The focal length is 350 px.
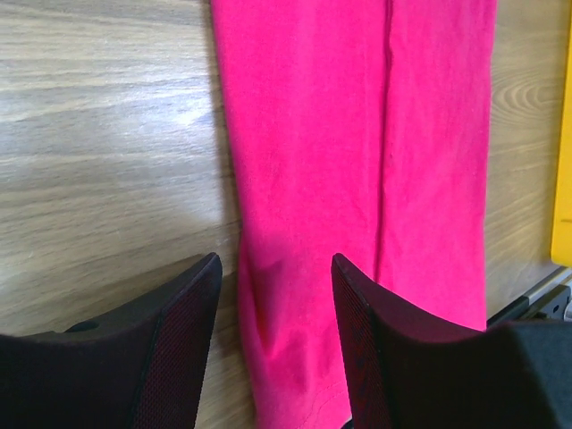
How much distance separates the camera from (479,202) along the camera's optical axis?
27.1 cm

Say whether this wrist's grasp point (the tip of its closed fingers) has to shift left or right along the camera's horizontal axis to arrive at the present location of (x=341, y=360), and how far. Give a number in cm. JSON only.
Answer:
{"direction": "right", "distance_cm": 3.5}

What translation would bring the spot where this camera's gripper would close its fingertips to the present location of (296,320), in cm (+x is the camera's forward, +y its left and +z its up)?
(1.9, -1.0, -3.0)

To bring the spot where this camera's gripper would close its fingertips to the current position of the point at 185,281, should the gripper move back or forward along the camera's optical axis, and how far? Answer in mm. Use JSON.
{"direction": "back", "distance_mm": 39}

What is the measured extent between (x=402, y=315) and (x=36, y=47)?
13.4 cm

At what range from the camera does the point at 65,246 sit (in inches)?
4.70

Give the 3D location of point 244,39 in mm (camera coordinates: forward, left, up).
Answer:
(145, 18, 75)

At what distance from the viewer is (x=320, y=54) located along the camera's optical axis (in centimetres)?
16.8

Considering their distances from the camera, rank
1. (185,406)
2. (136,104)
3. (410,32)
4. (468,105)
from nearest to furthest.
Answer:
(185,406) → (136,104) → (410,32) → (468,105)

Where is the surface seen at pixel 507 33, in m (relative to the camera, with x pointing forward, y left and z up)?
(0.278, -0.176, 0.149)

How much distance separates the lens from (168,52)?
13.2 cm

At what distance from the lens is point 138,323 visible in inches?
3.06

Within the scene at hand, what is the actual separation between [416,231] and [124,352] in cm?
19.7

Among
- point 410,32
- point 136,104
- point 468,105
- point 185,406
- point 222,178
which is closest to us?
point 185,406

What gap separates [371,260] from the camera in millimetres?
202

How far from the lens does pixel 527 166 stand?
12.78 inches

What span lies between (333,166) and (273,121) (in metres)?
0.04

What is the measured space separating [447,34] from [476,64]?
41 millimetres

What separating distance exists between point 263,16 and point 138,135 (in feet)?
0.24

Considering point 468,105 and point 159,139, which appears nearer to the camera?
point 159,139

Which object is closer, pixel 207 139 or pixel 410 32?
pixel 207 139

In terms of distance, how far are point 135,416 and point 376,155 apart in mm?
171

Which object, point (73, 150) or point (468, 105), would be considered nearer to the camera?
point (73, 150)

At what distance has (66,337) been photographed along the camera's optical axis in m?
0.07

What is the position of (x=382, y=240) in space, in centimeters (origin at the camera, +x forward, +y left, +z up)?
(20.6, -5.5, -1.3)

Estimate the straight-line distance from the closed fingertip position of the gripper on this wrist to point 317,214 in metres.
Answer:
0.04

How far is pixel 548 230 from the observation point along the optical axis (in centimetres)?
36.8
